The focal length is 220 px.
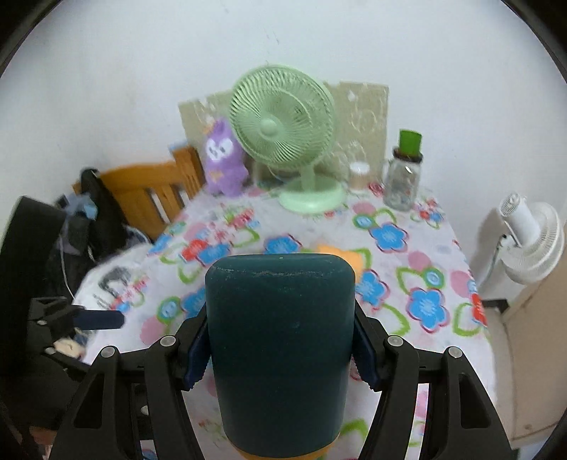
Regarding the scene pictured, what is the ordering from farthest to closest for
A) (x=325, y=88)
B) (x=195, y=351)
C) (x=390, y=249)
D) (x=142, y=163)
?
(x=142, y=163) > (x=390, y=249) > (x=325, y=88) > (x=195, y=351)

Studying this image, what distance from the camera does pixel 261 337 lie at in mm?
73

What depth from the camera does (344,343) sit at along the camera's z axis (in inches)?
3.00

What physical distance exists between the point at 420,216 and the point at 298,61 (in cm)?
48.4

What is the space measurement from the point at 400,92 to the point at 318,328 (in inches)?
23.16

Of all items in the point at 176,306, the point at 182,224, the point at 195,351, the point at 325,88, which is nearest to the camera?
the point at 195,351

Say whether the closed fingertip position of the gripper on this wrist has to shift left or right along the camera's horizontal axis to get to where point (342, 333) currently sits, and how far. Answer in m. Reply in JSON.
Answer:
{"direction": "right", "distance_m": 0.022}

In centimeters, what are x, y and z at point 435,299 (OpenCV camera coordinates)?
(25.5, 9.5, 28.9)

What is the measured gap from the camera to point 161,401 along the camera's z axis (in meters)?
0.042

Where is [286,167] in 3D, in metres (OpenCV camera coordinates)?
(0.010, -0.151, 0.420)

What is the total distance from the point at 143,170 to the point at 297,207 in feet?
2.006

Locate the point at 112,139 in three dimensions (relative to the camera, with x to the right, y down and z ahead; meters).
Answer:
(-0.714, -0.431, 0.633)

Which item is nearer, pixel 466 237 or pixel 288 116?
pixel 288 116

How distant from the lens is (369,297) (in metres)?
0.318

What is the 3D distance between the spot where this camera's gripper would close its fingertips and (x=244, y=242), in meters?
0.332

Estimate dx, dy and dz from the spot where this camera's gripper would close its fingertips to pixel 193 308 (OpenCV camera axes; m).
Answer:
(-0.152, 0.078, 0.211)

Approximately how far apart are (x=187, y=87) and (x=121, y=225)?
0.729 m

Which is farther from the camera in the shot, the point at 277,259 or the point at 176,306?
the point at 176,306

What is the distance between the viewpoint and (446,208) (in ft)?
1.846

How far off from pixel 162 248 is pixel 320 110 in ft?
1.474

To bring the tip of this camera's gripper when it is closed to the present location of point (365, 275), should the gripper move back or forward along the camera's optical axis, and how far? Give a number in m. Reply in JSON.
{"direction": "forward", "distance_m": 0.222}

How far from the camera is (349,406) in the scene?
20.2 centimetres

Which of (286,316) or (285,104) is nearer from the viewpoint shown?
(286,316)

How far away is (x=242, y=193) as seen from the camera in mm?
605

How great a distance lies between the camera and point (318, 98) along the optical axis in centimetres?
28.9

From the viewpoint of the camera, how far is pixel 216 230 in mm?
492

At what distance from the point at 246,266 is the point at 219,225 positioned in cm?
44.9
